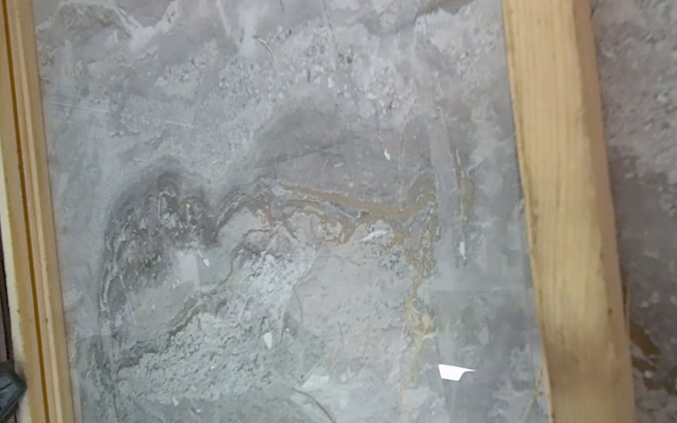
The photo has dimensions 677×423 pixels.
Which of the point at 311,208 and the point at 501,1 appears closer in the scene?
the point at 501,1

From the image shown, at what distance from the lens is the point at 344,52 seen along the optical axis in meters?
0.151

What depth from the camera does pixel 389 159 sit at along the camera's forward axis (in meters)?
0.140

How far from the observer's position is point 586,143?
0.088 m

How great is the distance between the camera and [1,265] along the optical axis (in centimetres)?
36.1

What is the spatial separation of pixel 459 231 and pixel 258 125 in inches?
3.65

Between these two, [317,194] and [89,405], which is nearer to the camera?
[317,194]

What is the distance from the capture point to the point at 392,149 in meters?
0.139

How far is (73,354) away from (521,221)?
28.5 centimetres

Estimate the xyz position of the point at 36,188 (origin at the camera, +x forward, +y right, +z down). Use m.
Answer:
(0.309, -0.175, -0.012)

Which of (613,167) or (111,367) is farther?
(111,367)

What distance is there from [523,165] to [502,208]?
0.057ft

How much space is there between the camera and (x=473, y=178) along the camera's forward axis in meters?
0.121

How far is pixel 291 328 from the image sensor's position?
172mm

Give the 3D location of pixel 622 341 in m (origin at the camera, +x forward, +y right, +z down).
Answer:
(0.090, 0.064, 0.027)

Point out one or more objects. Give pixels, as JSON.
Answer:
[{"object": "glass", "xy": [266, 179]}]

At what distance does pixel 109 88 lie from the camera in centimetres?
25.7

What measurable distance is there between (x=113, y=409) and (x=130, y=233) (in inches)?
3.75
